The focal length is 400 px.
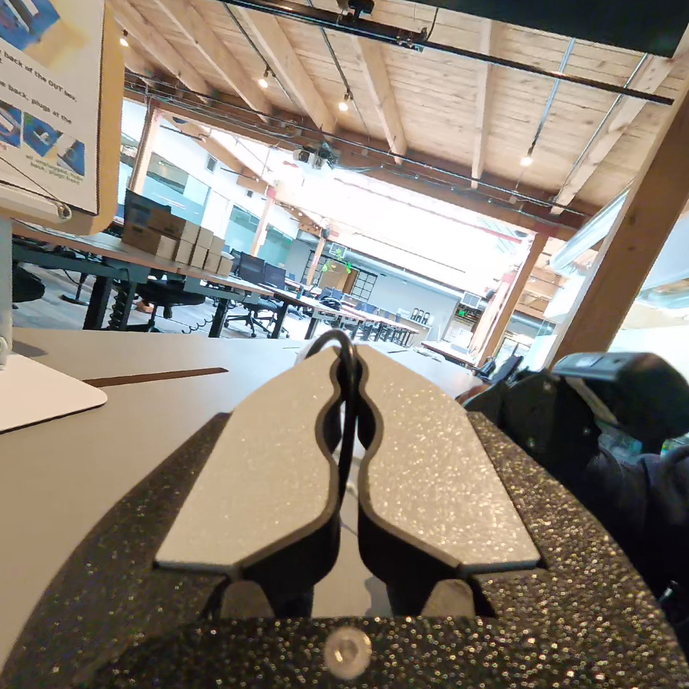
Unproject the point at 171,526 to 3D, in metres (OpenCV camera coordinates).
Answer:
(-0.030, 0.032, 0.066)

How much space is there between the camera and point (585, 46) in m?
3.368

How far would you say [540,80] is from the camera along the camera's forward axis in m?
3.958

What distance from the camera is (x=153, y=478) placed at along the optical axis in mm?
76

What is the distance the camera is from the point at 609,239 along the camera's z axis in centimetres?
170.2

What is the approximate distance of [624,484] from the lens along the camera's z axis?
411mm

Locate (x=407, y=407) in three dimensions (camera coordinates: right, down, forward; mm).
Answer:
(16, 17, 95)

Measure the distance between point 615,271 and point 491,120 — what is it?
4.032 meters

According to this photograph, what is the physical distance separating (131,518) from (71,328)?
356.1 centimetres

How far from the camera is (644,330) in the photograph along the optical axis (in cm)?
425.4

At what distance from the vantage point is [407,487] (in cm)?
7.3

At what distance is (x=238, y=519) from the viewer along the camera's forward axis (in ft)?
0.219

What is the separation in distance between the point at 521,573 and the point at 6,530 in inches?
10.73

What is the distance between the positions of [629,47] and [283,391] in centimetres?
246.7

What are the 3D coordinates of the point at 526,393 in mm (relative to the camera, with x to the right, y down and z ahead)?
(124, 37, 263)

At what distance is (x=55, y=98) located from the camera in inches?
15.72
